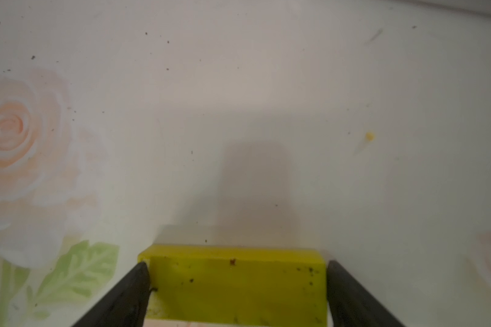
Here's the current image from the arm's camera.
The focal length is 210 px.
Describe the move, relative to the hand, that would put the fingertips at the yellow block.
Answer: 0.001 meters to the right, 0.000 meters down and 0.007 meters back
